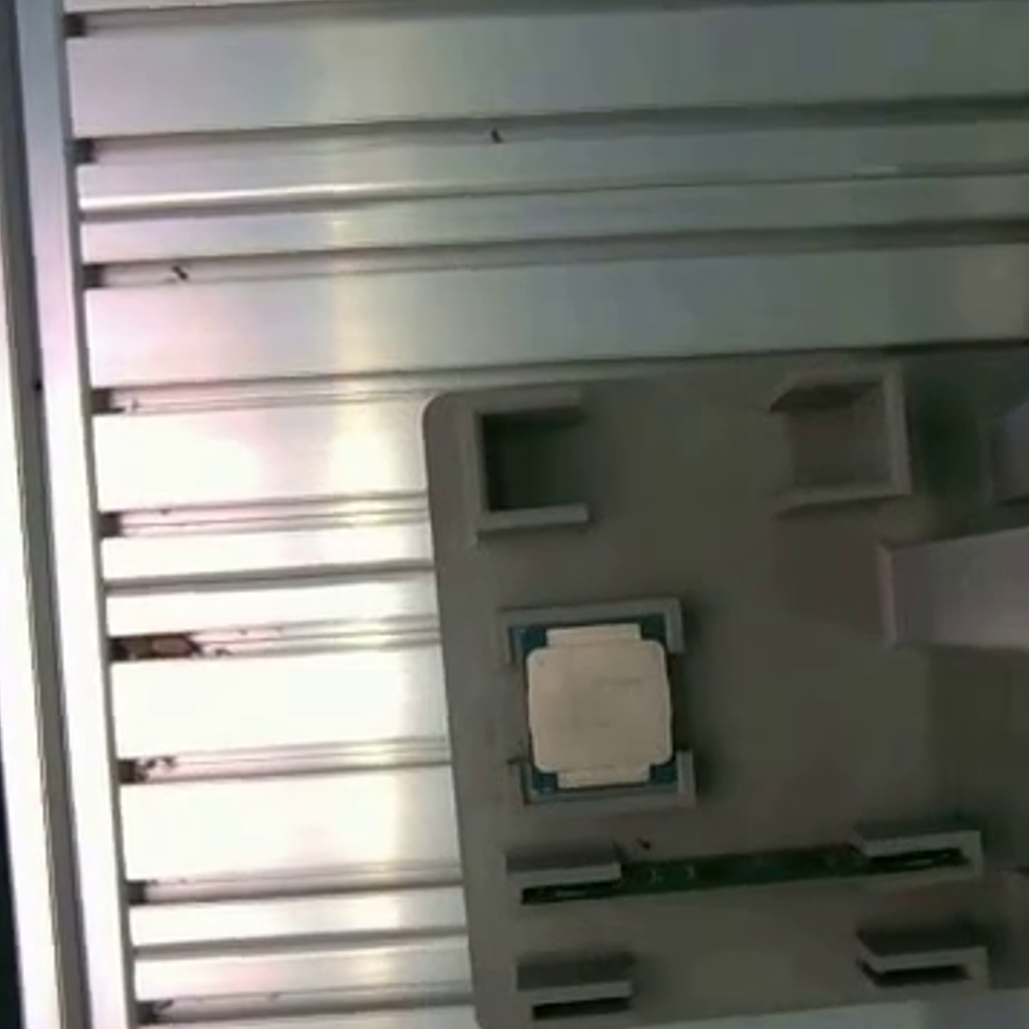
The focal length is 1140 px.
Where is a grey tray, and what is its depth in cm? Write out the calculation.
Pixel: (794, 754)
Edge pixels: (797, 357), (853, 1004)
Size in pixels = sqrt((853 - 797)^2 + (1004 - 357)^2) = 649 px
True size ≈ 20.5 cm
Depth = focal length * true size / size in pixels = 1140 * 20.5 / 649 = 36.0 cm
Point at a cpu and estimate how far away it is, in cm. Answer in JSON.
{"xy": [599, 705], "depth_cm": 34.8}
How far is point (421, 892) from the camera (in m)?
0.37
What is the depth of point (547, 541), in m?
0.36
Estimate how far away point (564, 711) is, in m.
0.35
